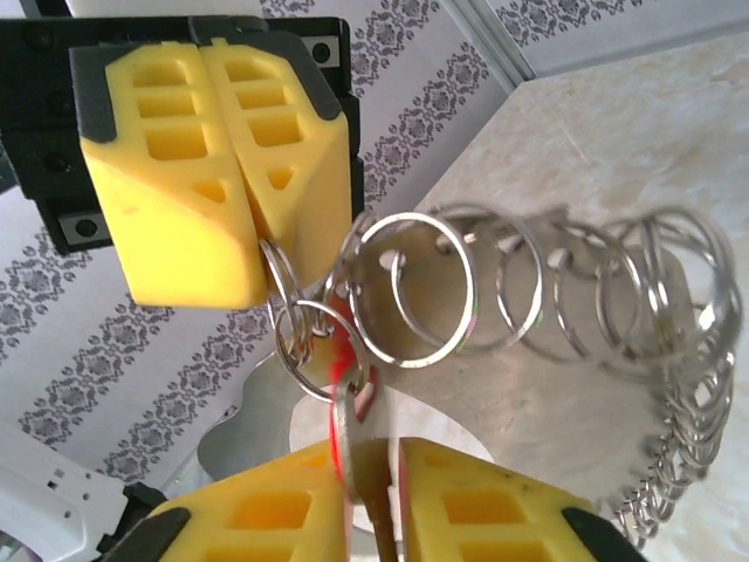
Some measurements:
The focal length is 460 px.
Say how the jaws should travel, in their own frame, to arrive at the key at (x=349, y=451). 5 millimeters to the left; 18 millimeters up; 16 millimeters back
